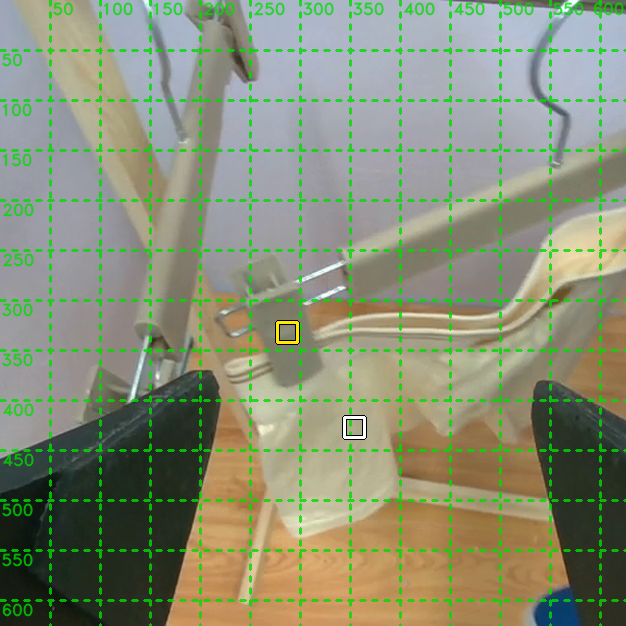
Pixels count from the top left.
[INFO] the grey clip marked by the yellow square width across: 2.1 centimetres
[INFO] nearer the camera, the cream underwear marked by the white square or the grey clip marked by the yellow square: The grey clip
